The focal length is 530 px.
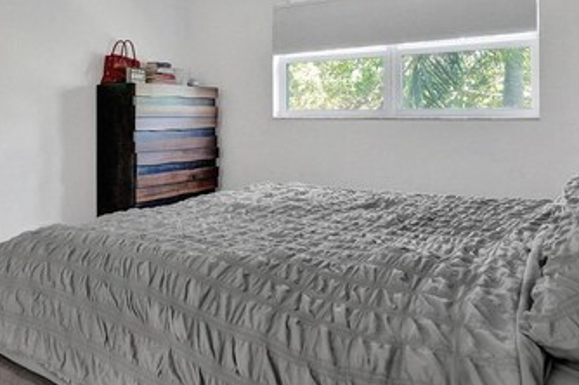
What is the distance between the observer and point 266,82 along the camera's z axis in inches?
173

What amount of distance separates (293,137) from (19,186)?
6.97ft

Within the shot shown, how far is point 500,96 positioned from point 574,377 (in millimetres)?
3034

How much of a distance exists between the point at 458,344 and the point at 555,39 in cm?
300

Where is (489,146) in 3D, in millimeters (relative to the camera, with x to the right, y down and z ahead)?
(1263, -321, 3674)

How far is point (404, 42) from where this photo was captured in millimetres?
3848

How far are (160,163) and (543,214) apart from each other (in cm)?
266

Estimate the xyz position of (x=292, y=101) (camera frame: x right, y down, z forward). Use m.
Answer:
(0.00, -0.77, 4.43)

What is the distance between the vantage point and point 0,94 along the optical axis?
320 centimetres

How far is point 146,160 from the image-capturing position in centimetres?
382

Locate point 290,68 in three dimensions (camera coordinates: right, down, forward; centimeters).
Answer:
(-1, -105, 440)

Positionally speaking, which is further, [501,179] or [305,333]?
[501,179]

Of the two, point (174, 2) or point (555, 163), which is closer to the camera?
point (555, 163)

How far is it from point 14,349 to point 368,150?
300cm

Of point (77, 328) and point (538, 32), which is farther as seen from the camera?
point (538, 32)

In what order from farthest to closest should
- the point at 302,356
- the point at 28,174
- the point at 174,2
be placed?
the point at 174,2 → the point at 28,174 → the point at 302,356

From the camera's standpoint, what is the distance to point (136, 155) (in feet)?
12.2

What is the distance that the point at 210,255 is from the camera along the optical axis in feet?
4.55

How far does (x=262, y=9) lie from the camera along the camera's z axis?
430 cm

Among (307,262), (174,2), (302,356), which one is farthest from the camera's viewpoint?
(174,2)

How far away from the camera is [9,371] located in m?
1.47

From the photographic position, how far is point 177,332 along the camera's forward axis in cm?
124

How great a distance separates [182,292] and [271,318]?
245mm
